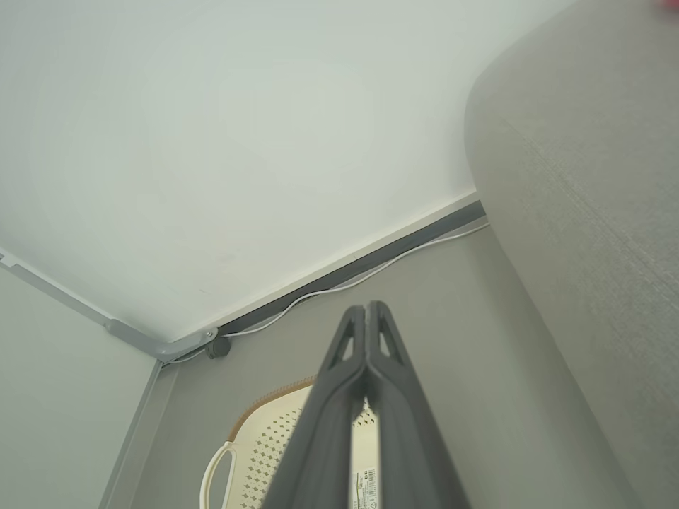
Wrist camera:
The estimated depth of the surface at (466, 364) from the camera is 54 centimeters.
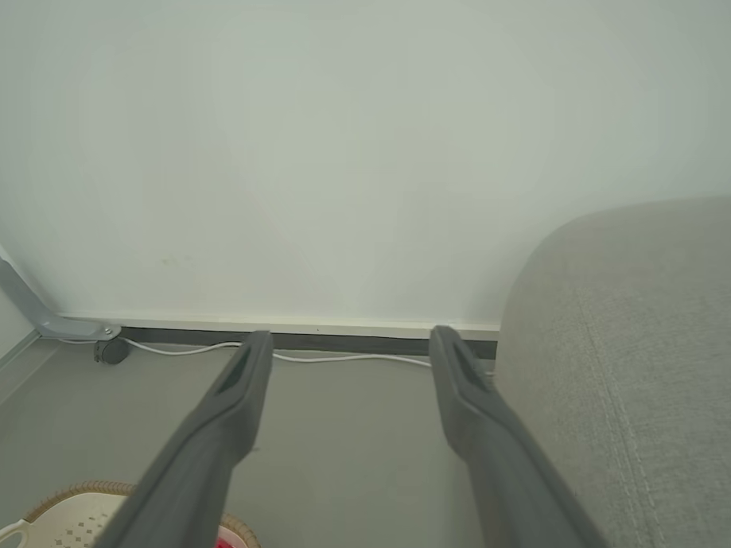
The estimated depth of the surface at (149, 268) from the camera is 71 centimeters.
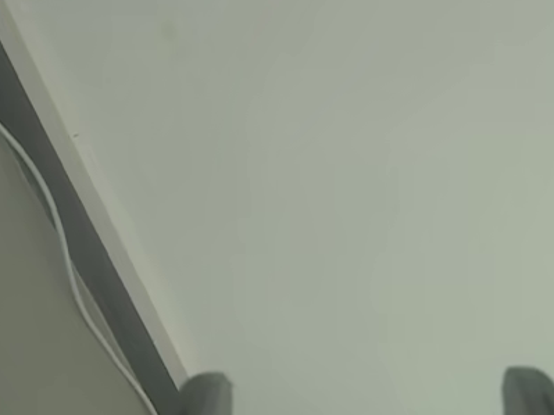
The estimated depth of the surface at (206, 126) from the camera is 70 centimeters.
